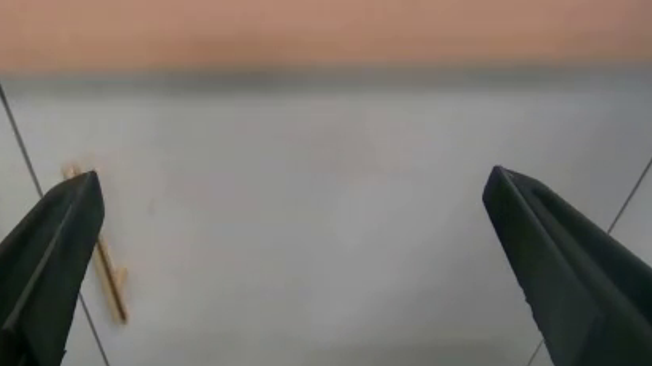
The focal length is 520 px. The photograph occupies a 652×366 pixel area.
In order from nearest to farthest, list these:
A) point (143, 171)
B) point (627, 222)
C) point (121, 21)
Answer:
point (121, 21)
point (143, 171)
point (627, 222)

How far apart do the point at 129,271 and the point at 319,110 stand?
199 mm

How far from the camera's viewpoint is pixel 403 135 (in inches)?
12.65

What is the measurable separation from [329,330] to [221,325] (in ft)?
0.324

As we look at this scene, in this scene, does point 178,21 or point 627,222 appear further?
point 627,222

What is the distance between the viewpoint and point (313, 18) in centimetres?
25.7

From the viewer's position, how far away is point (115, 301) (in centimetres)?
39.0

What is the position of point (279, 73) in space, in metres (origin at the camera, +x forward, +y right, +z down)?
(0.279, -0.025, -0.058)

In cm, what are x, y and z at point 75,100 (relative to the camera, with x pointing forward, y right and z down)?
(27.0, -13.7, -4.6)

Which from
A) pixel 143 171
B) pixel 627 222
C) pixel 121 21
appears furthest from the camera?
pixel 627 222

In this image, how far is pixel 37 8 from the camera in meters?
0.232

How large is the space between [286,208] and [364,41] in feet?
0.423

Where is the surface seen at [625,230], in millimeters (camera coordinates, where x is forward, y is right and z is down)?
(419, 226, 37)

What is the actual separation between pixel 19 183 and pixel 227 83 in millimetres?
152

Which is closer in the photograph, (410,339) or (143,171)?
(143,171)

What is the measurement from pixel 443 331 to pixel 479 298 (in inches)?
2.21

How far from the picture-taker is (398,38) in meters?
0.272

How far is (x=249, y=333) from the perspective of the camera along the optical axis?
0.456 meters

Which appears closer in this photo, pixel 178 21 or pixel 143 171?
pixel 178 21

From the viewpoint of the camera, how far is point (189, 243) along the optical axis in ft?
1.191

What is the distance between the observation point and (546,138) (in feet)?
1.115

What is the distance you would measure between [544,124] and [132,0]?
246mm

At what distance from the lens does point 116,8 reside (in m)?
0.238
